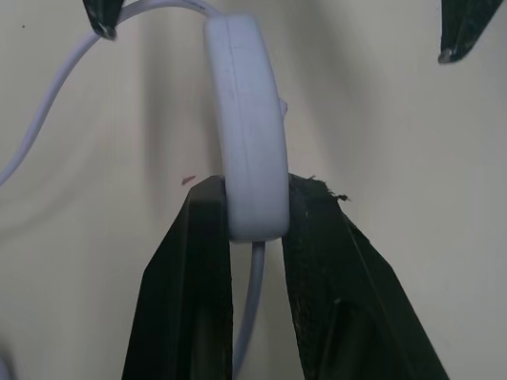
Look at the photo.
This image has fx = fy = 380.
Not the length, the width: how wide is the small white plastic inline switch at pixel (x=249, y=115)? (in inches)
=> 0.5 inches
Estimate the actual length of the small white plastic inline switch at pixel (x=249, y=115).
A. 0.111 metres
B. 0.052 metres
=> B
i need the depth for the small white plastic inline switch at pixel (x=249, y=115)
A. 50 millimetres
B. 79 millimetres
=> B
